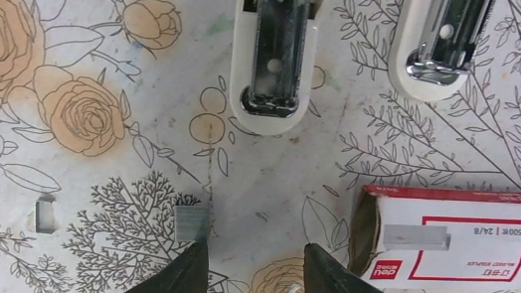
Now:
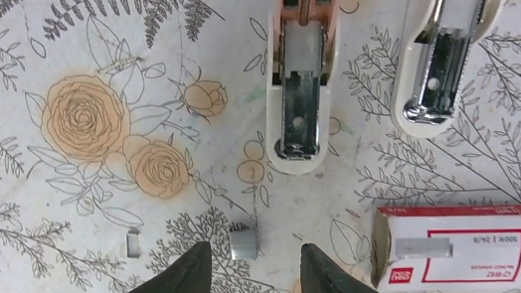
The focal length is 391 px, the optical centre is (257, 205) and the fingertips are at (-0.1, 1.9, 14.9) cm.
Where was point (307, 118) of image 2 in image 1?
[287, 60]
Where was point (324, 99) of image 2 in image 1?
[310, 38]
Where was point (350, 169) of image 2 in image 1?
[333, 135]
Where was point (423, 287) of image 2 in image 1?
[408, 284]
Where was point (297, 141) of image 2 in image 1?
[271, 91]
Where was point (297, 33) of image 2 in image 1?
out of view
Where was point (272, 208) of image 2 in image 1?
[232, 177]
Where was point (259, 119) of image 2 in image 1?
[221, 60]
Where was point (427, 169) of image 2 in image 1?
[423, 142]
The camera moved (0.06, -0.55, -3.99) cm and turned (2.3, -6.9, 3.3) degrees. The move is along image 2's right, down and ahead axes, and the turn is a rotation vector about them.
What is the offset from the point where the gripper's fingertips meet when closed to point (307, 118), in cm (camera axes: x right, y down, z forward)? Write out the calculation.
Match in image 1: (287, 60)
Lens distortion: small
Corrected for the turn = (287, 60) rotated by (-2.3, 6.9, -3.3) degrees = (326, 73)
Disparity in y = 73 - 118 = -45 px
Pixels from centre = 73 - 205 = -132 px
Depth = (focal length * move down - pixels from centre * move ahead) / disparity = (391 * (-0.55) - (-132) * (-3.99)) / (-45) = (-215.05 - 526.68) / (-45) = -741.73 / (-45) = 16.5 cm
Right of the camera = (x - centre x) * depth / focal length = (307 - 257) * 16.5 / 391 = 2.1 cm
Down from the camera = (y - centre y) * depth / focal length = (118 - 205) * 16.5 / 391 = -3.7 cm
From the fingertips = (right, down, depth) - fingertips = (2.1, -3.7, 16.5) - (-0.1, 1.9, 14.9) = (2.2, -5.6, 1.6) cm
Between the fingers? no
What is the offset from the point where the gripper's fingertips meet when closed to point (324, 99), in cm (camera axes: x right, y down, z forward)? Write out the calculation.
Match in image 1: (310, 38)
Lens distortion: small
Corrected for the turn = (310, 38) rotated by (-2.3, 6.9, -3.3) degrees = (348, 49)
Disparity in y = 49 - 99 = -50 px
Pixels from centre = 49 - 205 = -156 px
Depth = (focal length * move down - pixels from centre * move ahead) / disparity = (391 * (-0.55) - (-156) * (-3.99)) / (-50) = (-215.05 - 622.44) / (-50) = -837.49 / (-50) = 16.7 cm
Right of the camera = (x - centre x) * depth / focal length = (324 - 257) * 16.7 / 391 = 2.9 cm
Down from the camera = (y - centre y) * depth / focal length = (99 - 205) * 16.7 / 391 = -4.5 cm
From the fingertips = (right, down, depth) - fingertips = (2.9, -4.5, 16.7) - (-0.1, 1.9, 14.9) = (3.0, -6.4, 1.8) cm
Between the fingers? no
